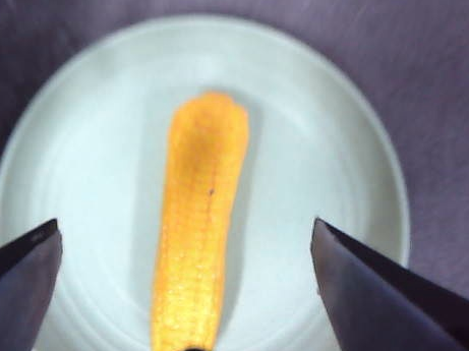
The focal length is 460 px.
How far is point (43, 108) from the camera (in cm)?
24.0
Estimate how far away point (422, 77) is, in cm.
25.3
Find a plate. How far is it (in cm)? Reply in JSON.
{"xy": [82, 163], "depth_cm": 25.3}
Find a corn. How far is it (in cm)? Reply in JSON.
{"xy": [210, 132], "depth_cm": 21.5}
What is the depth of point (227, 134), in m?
0.21
